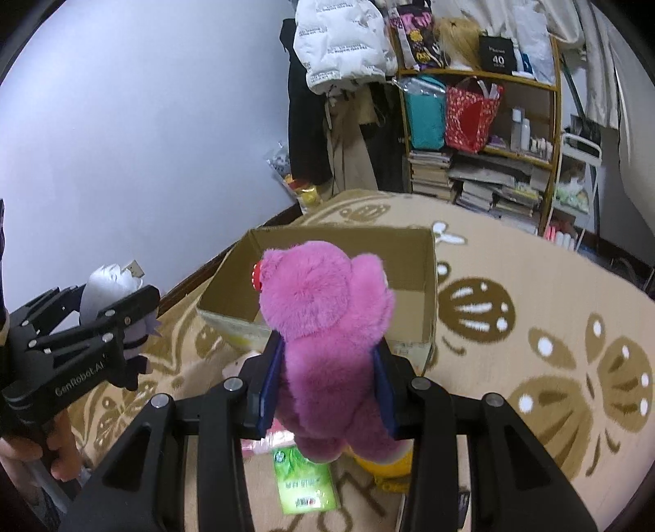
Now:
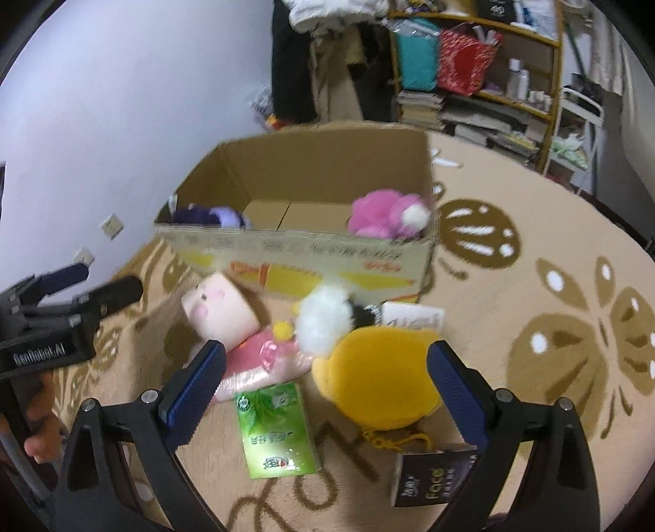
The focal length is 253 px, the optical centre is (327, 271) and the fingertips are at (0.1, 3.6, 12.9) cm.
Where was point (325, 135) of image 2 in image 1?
[345, 232]
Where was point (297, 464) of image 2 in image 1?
[322, 503]
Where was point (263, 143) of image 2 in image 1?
[288, 233]
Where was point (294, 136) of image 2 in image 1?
[317, 230]
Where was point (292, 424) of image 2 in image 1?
[320, 473]
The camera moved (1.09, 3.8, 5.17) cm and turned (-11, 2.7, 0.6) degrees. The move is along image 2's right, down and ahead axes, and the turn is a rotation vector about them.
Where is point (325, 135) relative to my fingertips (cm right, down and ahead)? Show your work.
Match in image 1: (345, 232)
Lens distortion: too large to triangulate
Estimated depth ≈ 23.2 cm
Right of the camera ≈ -0.1 cm
Down from the camera ≈ -13.9 cm
Offset = (right, down, depth) − fingertips = (-0.1, -13.9, 23.2) − (0.1, 3.6, 12.9) = (-0.2, -17.5, 10.3) cm
Between the fingers? no
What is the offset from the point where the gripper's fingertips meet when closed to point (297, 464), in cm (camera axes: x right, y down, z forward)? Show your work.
Match in image 1: (322, 503)
Lens distortion: too large to triangulate
Estimated depth ≈ 13.7 cm
Right of the camera ≈ -2.1 cm
Down from the camera ≈ 13.4 cm
Offset = (right, down, depth) − fingertips = (-2.1, 13.4, 13.7) − (0.1, 3.6, 12.9) = (-2.2, 9.8, 0.8) cm
Between the fingers? no
